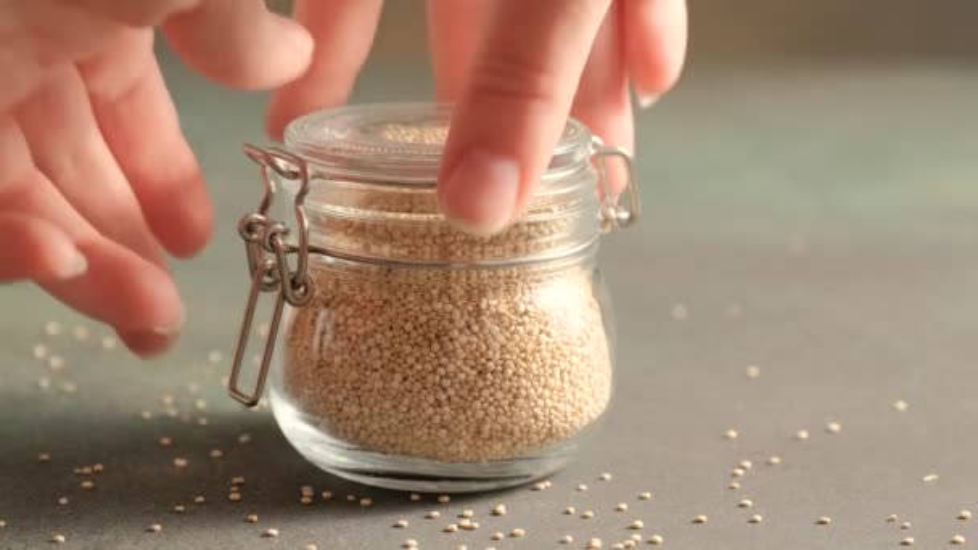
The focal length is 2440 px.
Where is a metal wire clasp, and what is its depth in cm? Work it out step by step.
Pixel: (272, 261)
Opposite edges: (253, 406), (285, 151)
Size in pixels = √((285 - 253)² + (406 - 151)²) = 257 px
Real size ≈ 5.7 cm
Distance = focal length × real size / size in pixels = 2440 × 5.7 / 257 = 54.1 cm
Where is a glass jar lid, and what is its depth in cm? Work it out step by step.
Pixel: (398, 142)
Opposite edges: (285, 139), (587, 145)
Size in pixels = √((587 - 285)² + (145 - 139)²) = 302 px
Real size ≈ 6.7 cm
Distance = focal length × real size / size in pixels = 2440 × 6.7 / 302 = 54.1 cm
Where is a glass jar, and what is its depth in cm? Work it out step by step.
Pixel: (428, 306)
Opposite edges: (248, 148), (579, 441)
Size in pixels = √((579 - 248)² + (441 - 148)²) = 442 px
Real size ≈ 9.7 cm
Distance = focal length × real size / size in pixels = 2440 × 9.7 / 442 = 53.5 cm
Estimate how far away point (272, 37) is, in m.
0.498
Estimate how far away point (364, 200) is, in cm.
53.6
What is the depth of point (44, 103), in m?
0.540
